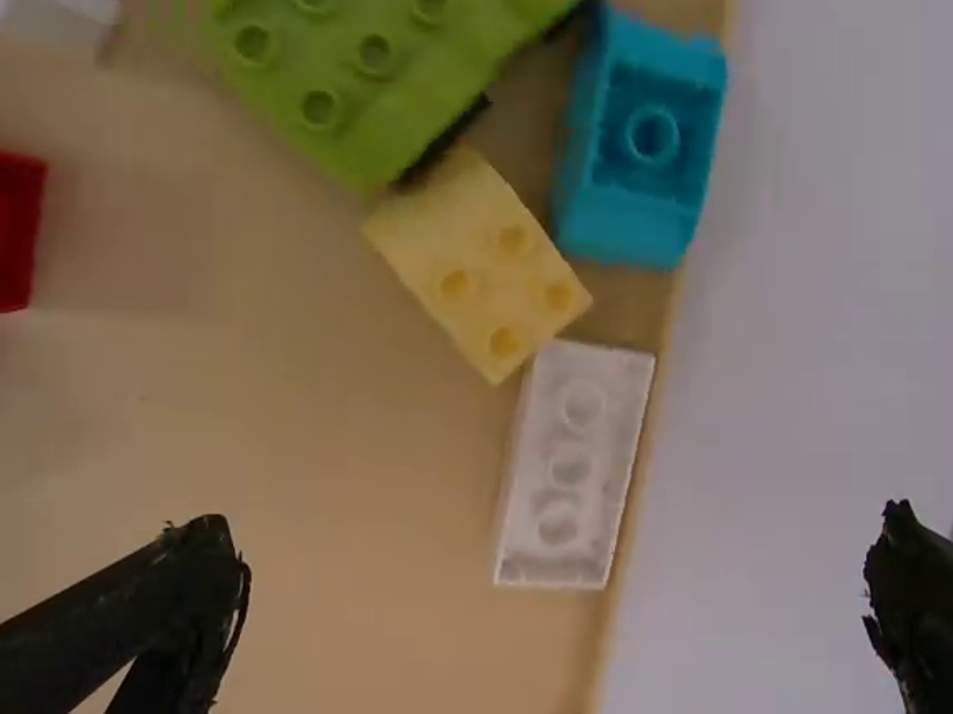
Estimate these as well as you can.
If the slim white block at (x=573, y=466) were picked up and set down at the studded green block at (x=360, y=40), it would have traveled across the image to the left.
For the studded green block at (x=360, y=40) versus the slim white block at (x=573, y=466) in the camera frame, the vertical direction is up.
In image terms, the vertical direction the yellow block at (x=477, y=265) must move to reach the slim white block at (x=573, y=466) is down.
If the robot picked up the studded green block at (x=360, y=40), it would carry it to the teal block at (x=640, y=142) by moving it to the right in the frame.
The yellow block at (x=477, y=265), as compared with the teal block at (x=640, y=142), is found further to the left in the image.
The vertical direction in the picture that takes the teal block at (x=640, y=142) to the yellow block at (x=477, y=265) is down.
